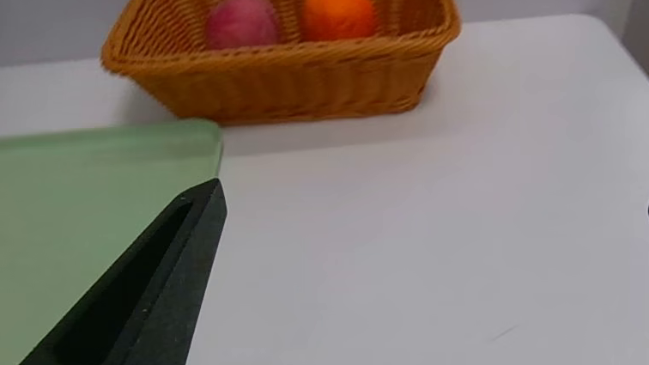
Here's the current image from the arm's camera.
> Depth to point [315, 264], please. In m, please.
0.386 m
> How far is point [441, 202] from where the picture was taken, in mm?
419 mm
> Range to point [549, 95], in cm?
51.0 cm
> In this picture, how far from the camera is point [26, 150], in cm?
53.3 cm
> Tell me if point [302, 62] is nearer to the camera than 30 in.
yes
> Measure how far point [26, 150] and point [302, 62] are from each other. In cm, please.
27.2 cm
